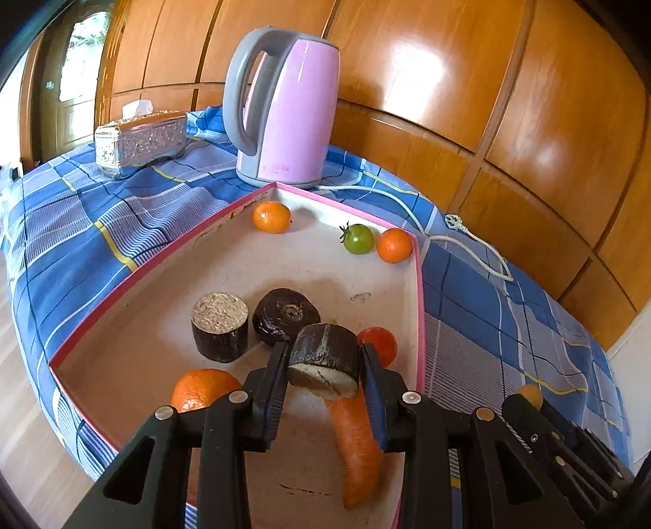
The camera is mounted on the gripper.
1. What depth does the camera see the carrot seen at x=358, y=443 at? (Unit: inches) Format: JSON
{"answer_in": 4.0}
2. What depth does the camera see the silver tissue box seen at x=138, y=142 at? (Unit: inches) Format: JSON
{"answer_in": 11.1}
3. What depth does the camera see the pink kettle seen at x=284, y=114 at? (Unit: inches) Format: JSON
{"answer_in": 10.6}
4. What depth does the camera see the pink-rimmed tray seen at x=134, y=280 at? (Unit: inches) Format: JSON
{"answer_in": 5.0}
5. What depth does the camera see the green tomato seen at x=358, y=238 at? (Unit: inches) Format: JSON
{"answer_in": 9.6}
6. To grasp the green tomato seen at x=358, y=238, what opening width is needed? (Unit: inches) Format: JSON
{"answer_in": 1.4}
